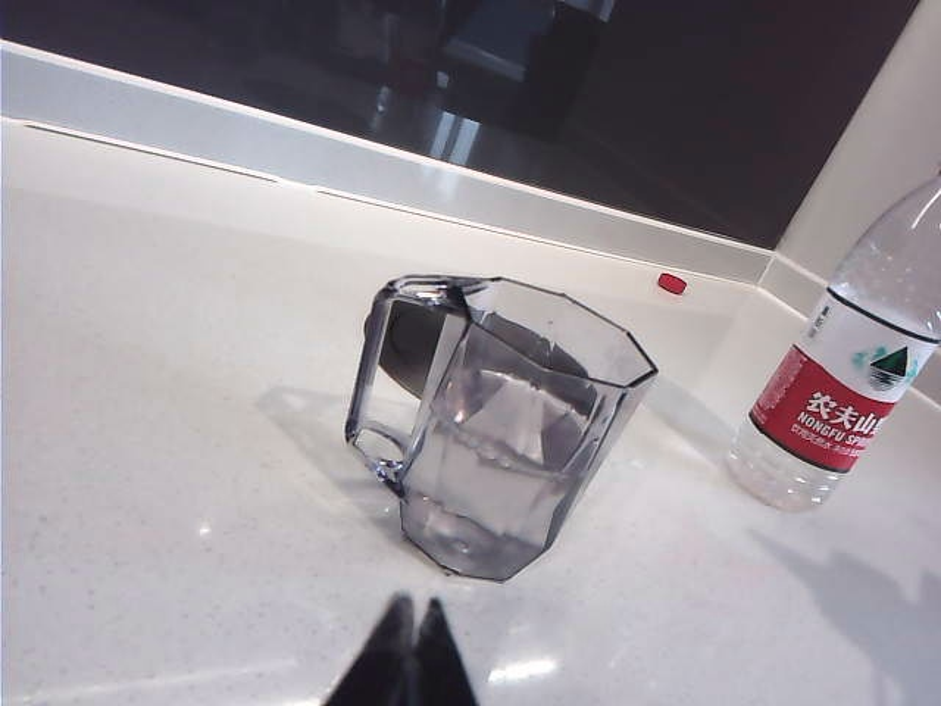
How far must I translate sideways so my jaws align with the bottle located at (871, 337)?
a) 218 mm to the right
b) 218 mm to the left
Answer: a)
Along the approach axis only, how far from the fingertips to the bottle located at (871, 337)?
a) 261 mm
b) 72 mm
c) 137 mm
Answer: a)
